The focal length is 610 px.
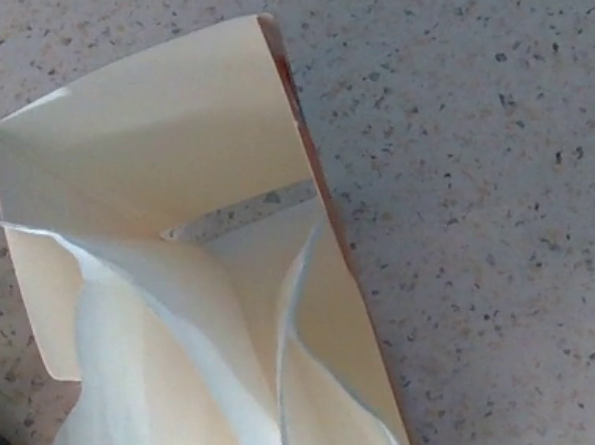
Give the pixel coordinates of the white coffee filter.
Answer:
[189, 353]

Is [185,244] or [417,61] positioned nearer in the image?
[185,244]

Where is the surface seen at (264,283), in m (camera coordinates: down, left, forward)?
(0.020, 0.011, 0.197)

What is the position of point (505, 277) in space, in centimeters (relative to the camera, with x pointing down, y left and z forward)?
(1.8, -6.6, 19.8)

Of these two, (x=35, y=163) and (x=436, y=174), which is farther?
(x=436, y=174)

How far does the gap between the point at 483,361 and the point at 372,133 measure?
84 millimetres

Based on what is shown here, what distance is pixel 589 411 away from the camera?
186 millimetres

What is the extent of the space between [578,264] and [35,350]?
0.18 metres

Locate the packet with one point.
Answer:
[158, 135]

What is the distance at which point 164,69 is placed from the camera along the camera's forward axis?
0.332 ft

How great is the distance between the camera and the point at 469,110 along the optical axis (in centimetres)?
21.2

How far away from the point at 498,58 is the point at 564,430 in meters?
0.12

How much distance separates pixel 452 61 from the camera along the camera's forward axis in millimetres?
217

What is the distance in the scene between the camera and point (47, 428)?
0.20 metres

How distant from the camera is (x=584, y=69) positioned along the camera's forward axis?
8.34 inches

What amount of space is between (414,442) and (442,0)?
0.493ft

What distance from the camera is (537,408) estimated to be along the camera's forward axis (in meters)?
0.19

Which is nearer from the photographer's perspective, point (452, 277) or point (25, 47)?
point (452, 277)

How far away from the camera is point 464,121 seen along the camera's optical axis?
21.2 cm
